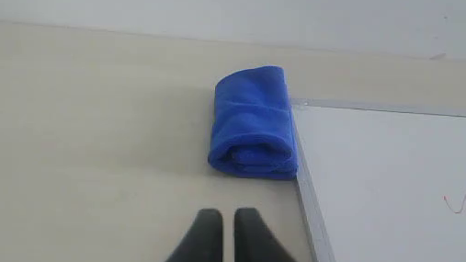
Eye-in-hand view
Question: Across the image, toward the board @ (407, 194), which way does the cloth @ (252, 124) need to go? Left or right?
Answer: right

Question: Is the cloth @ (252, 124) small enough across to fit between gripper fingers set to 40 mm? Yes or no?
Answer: no

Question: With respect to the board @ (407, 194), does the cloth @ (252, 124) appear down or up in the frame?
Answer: up

